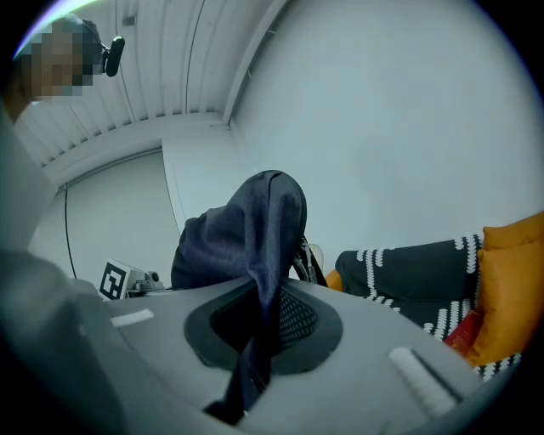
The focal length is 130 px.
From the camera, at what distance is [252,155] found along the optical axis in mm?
1558

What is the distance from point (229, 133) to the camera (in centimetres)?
173.0

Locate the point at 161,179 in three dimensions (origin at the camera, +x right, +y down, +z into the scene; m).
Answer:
(-1.417, -0.461, 1.340)

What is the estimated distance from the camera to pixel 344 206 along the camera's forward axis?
2.837 feet

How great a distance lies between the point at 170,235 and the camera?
1234 mm

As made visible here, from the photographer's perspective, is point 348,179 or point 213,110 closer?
point 348,179

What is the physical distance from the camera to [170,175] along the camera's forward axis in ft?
4.125

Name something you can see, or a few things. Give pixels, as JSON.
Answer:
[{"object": "backpack cloth", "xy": [252, 229]}]

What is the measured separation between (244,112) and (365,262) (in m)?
2.115

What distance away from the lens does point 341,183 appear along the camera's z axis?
83.8 cm

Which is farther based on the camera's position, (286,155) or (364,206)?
(286,155)

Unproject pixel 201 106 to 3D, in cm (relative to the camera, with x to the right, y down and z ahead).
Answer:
(-99.5, -155.8, 138.1)

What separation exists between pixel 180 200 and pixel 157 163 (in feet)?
2.461

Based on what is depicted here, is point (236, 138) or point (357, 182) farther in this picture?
point (236, 138)

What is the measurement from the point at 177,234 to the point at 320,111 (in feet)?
5.940

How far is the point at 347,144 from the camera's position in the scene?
2.344ft

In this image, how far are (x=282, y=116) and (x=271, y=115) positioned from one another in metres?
0.176

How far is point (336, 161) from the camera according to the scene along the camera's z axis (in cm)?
81.5
